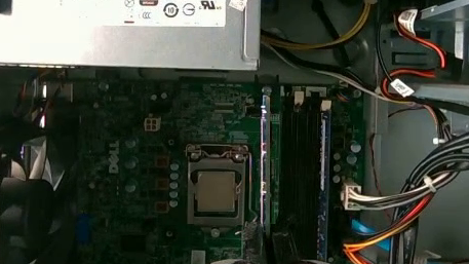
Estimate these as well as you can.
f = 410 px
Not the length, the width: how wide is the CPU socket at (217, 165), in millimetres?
I'd estimate 45 mm.
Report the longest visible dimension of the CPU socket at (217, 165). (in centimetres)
Maybe 6.5 cm.
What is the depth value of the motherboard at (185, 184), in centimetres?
That's 32.6 cm.
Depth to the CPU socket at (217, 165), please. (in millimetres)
The camera is 324 mm from the CPU socket at (217, 165).
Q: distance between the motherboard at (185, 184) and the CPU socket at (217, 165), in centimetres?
roughly 3.0 cm
